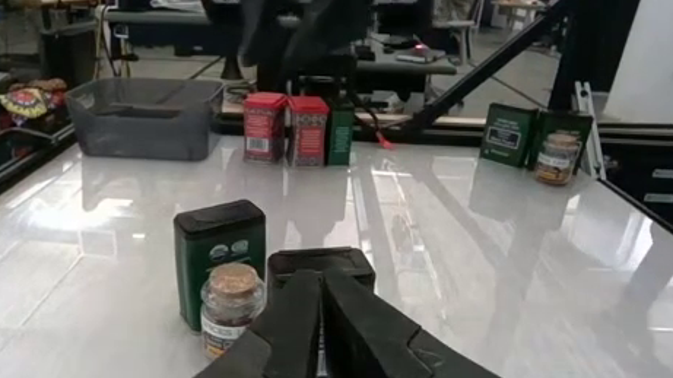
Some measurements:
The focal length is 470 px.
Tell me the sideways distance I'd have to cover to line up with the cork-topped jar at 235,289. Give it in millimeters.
left 35 mm
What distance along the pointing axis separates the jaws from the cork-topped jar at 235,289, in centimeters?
14.9 cm
